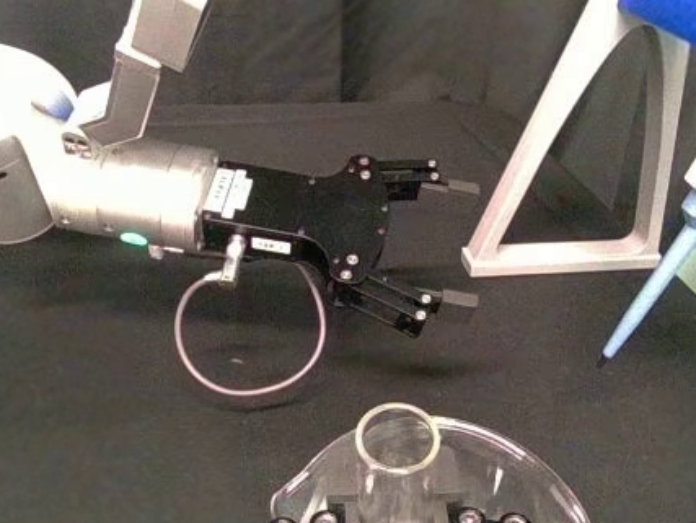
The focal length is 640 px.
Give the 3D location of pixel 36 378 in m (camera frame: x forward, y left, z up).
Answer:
(0.383, 0.188, -0.071)

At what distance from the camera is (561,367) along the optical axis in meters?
0.432

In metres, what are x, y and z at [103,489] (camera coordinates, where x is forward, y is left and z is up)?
(0.326, 0.125, -0.117)

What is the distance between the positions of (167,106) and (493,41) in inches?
15.47

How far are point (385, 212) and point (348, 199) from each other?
22mm

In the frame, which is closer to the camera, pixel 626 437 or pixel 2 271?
pixel 626 437

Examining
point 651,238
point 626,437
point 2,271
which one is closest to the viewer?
point 626,437

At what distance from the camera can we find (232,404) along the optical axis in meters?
0.380

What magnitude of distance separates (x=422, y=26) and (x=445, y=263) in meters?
0.367

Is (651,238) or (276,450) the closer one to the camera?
(276,450)

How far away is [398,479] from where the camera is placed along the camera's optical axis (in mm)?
141

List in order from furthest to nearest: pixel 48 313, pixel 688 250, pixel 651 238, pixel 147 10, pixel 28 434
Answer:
1. pixel 651 238
2. pixel 48 313
3. pixel 28 434
4. pixel 688 250
5. pixel 147 10

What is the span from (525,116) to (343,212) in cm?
55.8

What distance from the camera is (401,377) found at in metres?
0.411

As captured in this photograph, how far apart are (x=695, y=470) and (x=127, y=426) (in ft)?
1.070

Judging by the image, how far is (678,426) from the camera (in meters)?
0.396

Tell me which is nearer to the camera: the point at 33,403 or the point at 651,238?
the point at 33,403

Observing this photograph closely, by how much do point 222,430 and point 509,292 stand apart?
24.3 cm

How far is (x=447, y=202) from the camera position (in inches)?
23.23

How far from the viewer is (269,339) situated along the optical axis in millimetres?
426

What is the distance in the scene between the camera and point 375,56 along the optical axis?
30.26 inches

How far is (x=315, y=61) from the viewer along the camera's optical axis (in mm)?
739

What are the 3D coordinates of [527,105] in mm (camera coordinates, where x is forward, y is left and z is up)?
(816, -228, 199)
